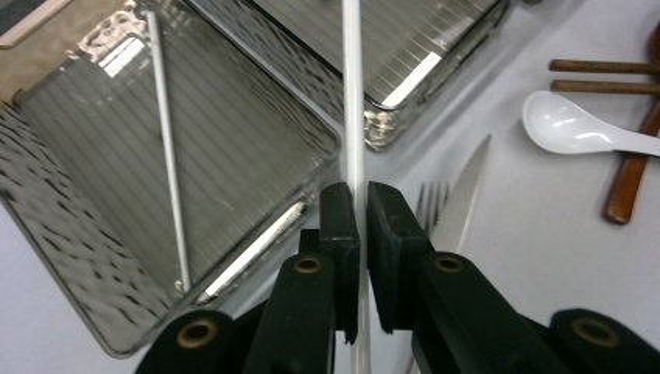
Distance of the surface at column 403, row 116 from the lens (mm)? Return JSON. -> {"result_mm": 208}
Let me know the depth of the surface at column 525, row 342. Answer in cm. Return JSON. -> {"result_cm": 4.7}
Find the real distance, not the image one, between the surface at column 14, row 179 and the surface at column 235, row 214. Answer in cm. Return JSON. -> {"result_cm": 13.4}
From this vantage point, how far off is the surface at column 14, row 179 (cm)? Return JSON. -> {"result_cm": 20.6}
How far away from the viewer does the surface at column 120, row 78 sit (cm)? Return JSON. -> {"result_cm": 28.4}
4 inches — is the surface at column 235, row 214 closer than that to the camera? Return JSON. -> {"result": false}
